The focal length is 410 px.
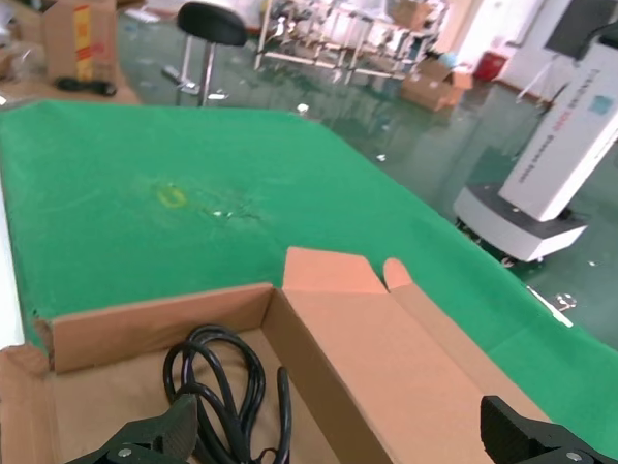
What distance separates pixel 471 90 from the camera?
235.59 inches

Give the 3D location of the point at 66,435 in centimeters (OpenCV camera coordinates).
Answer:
(-15.9, 13.3, 26.0)

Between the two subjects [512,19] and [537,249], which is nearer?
[537,249]

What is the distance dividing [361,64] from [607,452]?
5448 mm

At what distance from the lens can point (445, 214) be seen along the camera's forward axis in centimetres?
265.1

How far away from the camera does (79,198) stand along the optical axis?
0.468m

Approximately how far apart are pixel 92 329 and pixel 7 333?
93 millimetres

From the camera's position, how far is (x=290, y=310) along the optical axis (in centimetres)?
35.2

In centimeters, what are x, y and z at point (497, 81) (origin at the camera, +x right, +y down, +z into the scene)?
(298.8, -239.1, 640.1)

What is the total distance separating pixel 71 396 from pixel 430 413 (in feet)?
0.913

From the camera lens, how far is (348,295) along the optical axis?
1.412 ft

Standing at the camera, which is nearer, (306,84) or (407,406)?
(407,406)

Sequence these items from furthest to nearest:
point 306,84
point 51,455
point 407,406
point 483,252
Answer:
point 306,84, point 483,252, point 407,406, point 51,455

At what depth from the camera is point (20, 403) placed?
242mm

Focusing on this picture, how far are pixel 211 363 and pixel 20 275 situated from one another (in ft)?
0.689

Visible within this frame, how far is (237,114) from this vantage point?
81.3cm

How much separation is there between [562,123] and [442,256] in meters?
1.821

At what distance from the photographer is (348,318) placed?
39.2 cm

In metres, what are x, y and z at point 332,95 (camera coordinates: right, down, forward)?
(0.238, -1.398, 4.164)

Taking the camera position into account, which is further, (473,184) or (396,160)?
(396,160)

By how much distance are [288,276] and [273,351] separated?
0.232ft

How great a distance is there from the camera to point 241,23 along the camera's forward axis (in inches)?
82.95

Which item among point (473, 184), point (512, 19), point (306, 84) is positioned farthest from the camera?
point (512, 19)
